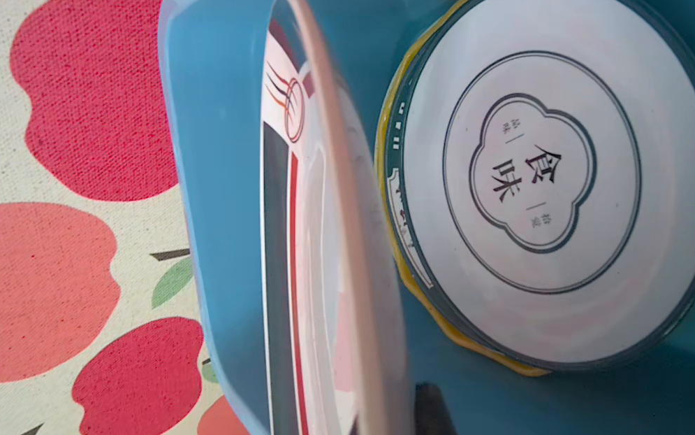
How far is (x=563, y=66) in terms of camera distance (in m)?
0.200

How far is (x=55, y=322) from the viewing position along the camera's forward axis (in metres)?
0.490

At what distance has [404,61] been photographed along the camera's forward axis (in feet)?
0.912

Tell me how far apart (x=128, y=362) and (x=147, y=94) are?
0.299 meters

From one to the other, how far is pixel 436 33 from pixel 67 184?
332mm

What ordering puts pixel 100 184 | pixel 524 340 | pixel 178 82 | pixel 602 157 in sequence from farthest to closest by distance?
1. pixel 100 184
2. pixel 178 82
3. pixel 524 340
4. pixel 602 157

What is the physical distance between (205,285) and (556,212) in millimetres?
215

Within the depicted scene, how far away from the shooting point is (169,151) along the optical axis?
446 millimetres

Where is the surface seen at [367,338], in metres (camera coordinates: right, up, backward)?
(0.004, -0.017, -0.078)

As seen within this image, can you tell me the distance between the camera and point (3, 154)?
1.239 feet

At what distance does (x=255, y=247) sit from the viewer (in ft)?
1.061

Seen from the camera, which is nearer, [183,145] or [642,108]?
[642,108]

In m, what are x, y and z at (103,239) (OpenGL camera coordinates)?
(-0.220, -0.014, -0.465)

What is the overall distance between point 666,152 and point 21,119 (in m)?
0.418

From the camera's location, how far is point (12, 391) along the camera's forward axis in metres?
0.509

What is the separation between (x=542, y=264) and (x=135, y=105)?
1.122 ft

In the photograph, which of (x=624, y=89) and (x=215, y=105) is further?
(x=215, y=105)

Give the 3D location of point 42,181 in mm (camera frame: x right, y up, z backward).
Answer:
(-240, 31, -405)

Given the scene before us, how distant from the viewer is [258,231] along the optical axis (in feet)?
1.055

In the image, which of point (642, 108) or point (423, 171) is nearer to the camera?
point (642, 108)

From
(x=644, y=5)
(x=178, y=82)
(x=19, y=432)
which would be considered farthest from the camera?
(x=19, y=432)

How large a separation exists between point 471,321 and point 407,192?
0.267ft

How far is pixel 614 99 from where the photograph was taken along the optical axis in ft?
0.610
